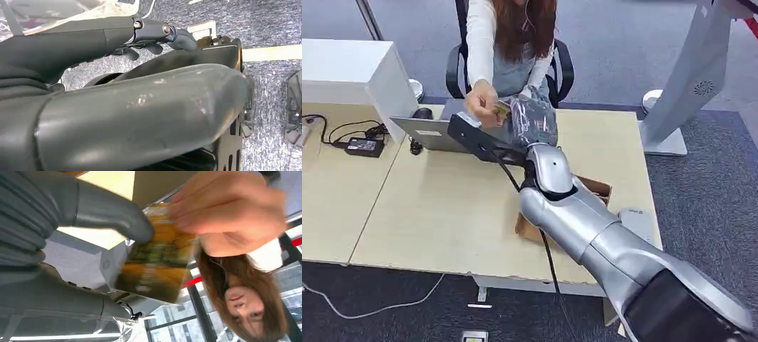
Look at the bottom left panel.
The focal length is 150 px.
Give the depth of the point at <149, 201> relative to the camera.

0.229m, roughly.

